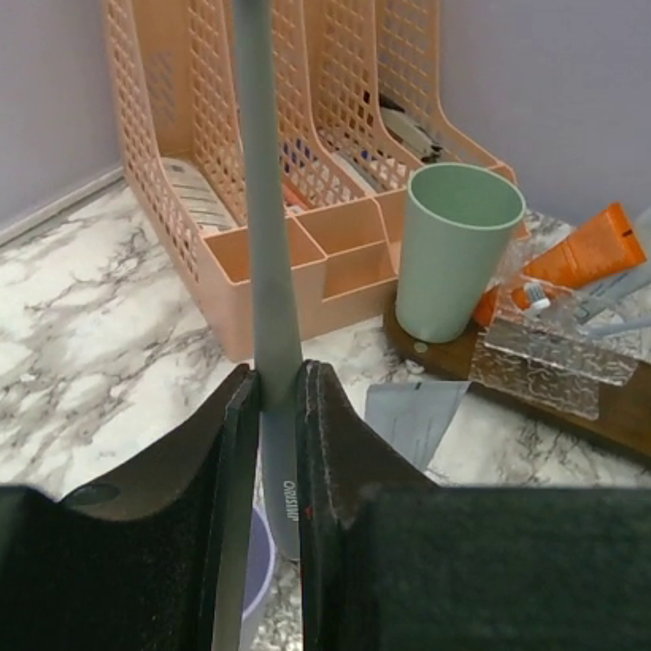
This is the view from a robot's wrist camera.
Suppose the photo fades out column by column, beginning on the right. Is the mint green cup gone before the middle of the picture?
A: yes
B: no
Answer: A
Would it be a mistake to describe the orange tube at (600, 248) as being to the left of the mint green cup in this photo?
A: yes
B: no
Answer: A
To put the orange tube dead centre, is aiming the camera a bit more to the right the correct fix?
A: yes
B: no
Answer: A
